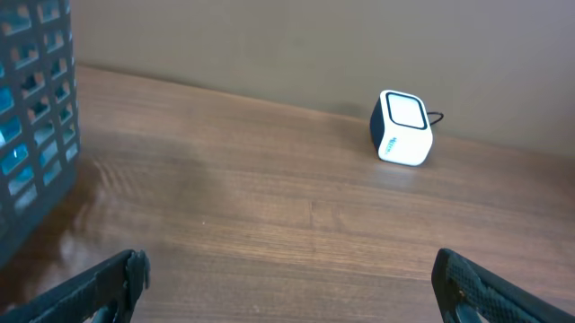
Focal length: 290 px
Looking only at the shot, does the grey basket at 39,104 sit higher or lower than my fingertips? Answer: higher
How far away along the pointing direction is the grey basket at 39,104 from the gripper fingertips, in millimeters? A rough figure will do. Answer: 173
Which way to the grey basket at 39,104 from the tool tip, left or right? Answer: left
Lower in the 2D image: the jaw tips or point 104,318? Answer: point 104,318
